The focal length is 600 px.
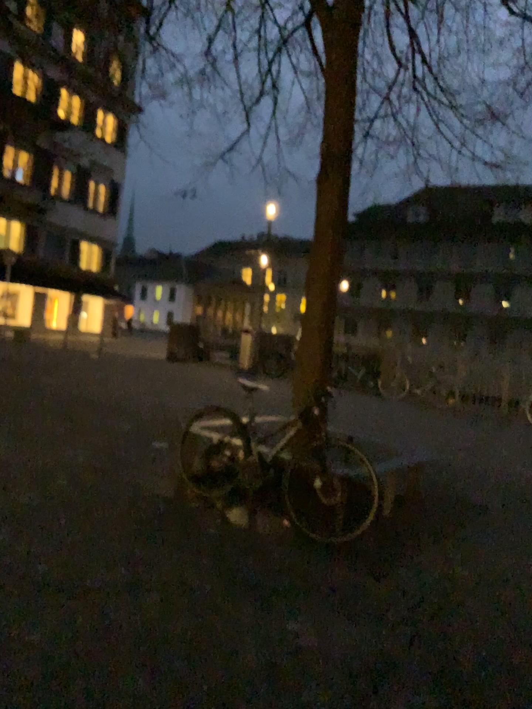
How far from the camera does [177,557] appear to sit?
10.8 ft

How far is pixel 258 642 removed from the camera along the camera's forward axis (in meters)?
2.50

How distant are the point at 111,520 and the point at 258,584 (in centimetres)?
110

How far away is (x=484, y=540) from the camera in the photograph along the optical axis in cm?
436

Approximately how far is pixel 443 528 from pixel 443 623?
163cm

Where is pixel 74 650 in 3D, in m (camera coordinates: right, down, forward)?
(-0.72, 1.16, 2.27)

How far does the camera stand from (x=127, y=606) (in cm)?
267

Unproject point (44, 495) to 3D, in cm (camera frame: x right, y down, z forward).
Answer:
(-146, 98, 394)

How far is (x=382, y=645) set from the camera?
2631 millimetres

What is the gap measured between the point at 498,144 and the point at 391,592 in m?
3.19

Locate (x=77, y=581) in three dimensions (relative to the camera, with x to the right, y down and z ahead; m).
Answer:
(-0.89, 1.12, 2.85)

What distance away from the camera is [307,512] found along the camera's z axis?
4418 millimetres

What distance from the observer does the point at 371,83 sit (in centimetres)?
384

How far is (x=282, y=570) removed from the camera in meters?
3.32

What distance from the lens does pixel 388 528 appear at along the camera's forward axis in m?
4.33
